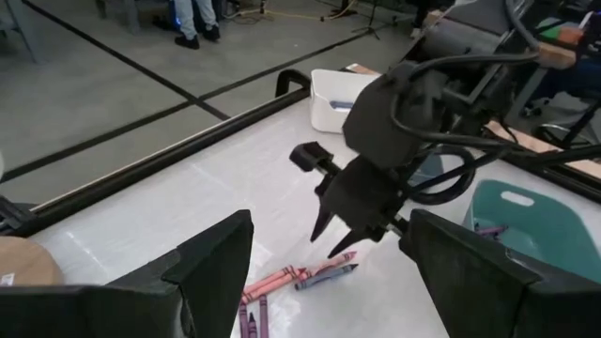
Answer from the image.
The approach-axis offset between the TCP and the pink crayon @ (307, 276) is 23 centimeters.
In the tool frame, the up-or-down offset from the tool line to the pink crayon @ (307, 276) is 21 centimeters down.
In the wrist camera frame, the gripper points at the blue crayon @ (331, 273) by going down.
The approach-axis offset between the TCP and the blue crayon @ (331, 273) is 24 centimeters.
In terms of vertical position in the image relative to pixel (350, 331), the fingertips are further up.
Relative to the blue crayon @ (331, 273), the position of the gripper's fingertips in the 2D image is higher.
